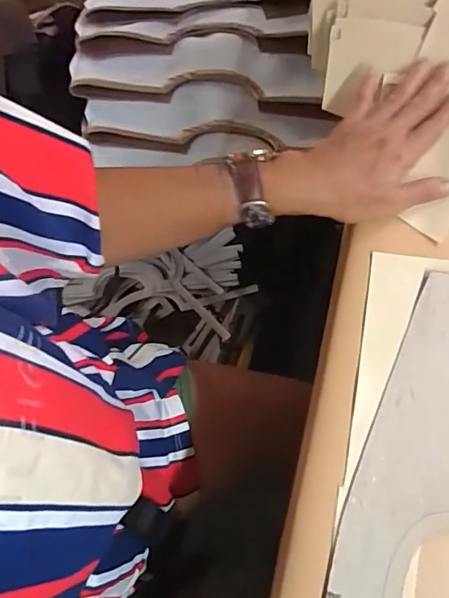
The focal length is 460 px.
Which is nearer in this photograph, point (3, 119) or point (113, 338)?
point (3, 119)

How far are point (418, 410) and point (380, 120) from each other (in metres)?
0.215

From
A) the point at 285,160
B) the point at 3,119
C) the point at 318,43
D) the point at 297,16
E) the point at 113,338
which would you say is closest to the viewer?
the point at 3,119

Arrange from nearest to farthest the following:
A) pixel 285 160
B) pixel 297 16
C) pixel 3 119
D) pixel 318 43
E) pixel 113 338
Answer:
pixel 3 119, pixel 285 160, pixel 318 43, pixel 113 338, pixel 297 16

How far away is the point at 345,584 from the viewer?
27.5 cm

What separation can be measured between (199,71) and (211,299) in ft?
1.211

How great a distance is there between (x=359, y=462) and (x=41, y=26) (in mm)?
903

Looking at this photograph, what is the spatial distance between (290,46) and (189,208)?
0.477 metres

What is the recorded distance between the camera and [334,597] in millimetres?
274

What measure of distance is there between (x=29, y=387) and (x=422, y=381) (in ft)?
0.774

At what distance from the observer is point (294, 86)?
661 mm

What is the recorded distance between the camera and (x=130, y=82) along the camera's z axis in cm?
70.5

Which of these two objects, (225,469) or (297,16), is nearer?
(225,469)

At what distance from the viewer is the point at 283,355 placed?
2.572 ft

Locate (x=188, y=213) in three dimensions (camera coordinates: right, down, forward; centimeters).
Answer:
(-2.1, -6.1, 33.2)

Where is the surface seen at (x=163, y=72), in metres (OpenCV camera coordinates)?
(-0.079, -0.336, 0.709)

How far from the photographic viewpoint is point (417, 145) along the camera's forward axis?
327mm

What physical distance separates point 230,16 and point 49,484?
0.735 m

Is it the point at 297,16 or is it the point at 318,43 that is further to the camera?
the point at 297,16

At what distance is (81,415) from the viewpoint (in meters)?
0.262

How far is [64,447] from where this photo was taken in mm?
239

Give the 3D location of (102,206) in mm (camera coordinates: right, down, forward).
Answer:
(-77, -64, 334)

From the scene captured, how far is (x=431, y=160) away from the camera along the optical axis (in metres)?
0.334
